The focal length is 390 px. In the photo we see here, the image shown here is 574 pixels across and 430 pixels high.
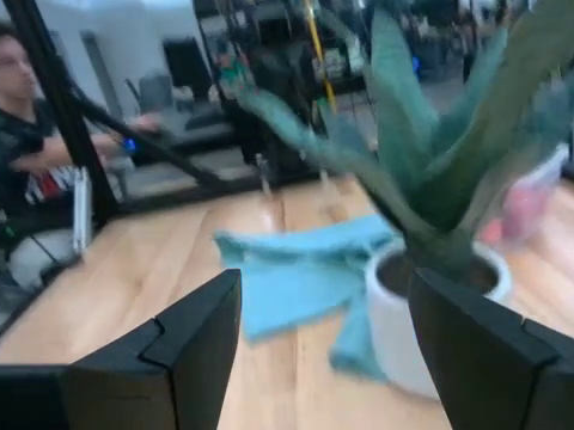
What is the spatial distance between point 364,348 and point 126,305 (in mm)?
297

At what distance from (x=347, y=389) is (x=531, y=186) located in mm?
259

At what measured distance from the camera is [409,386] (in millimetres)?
265

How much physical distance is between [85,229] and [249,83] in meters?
0.385

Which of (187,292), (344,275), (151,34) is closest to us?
(344,275)

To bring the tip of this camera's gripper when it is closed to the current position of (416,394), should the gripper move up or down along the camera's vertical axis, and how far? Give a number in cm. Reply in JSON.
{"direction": "down", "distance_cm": 10.7}

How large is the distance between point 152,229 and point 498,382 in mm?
664

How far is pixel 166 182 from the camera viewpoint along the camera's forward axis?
82.0cm

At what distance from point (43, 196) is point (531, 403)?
95.9 cm

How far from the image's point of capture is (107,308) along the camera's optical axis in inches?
18.33

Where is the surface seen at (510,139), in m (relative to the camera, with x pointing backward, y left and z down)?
(-0.185, -0.108, -0.037)

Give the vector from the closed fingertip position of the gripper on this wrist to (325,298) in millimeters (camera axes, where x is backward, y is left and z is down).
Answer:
(-275, -26, 63)

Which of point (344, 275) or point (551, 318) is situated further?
point (344, 275)

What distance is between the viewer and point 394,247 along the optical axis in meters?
0.308

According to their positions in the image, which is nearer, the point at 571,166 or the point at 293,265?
the point at 293,265

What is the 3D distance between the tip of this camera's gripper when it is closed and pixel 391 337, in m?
0.171

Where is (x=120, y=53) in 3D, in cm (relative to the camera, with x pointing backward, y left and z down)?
(-403.8, 173.3, -168.5)

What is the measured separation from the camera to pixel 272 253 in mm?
479

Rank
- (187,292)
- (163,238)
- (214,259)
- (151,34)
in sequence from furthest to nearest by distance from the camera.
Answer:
(151,34)
(163,238)
(214,259)
(187,292)

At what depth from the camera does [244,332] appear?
0.362 meters

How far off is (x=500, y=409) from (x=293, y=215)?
540mm

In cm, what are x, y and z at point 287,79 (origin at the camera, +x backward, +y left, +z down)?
(-49.9, -0.1, -17.5)

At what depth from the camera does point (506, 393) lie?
6.7 centimetres

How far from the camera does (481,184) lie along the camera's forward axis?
182 millimetres

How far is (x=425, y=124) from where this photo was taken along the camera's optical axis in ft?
0.775

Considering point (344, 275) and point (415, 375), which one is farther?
point (344, 275)

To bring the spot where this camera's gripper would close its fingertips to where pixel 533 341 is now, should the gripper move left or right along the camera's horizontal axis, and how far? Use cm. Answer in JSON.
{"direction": "right", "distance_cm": 3.0}
